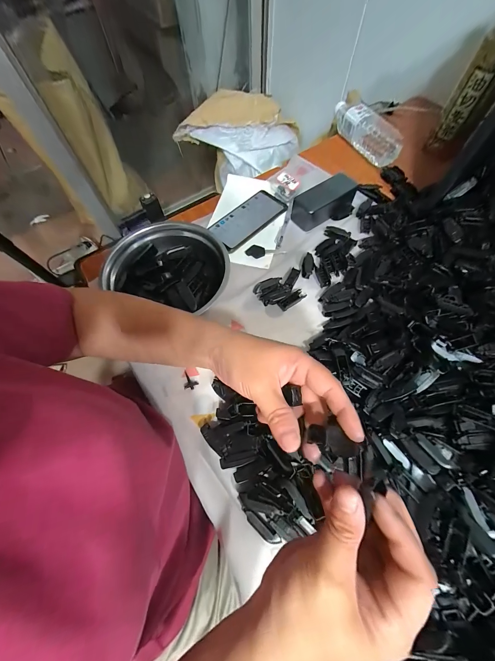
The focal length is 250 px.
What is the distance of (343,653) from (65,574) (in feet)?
0.534

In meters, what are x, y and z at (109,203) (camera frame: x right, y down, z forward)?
(-0.629, -0.580, 1.131)

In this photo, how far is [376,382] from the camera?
0.325 metres

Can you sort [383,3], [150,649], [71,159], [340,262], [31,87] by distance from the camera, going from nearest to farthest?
[150,649] → [340,262] → [383,3] → [31,87] → [71,159]

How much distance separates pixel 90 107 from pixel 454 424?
1.413m

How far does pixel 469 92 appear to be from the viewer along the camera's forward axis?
0.469 m

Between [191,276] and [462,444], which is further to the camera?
[191,276]

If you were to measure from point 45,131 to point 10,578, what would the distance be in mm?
1213

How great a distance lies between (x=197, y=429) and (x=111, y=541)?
7.16 inches

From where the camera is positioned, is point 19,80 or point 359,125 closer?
point 359,125

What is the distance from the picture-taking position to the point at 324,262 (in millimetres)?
452

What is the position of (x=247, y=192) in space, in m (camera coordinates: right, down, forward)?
(0.000, -0.287, 0.517)

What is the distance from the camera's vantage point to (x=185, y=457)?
34.0 centimetres

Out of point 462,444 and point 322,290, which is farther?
point 322,290

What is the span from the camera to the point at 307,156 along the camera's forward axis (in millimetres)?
595

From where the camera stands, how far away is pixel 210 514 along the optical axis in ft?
1.033

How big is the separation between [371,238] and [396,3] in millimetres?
782

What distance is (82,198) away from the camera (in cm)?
110.2

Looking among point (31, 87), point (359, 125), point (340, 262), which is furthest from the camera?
point (31, 87)

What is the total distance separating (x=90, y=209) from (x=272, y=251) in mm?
1122

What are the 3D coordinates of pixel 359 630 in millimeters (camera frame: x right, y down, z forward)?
(60, 161, 133)

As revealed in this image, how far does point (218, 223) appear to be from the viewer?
0.493 metres

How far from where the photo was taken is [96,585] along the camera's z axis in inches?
6.09
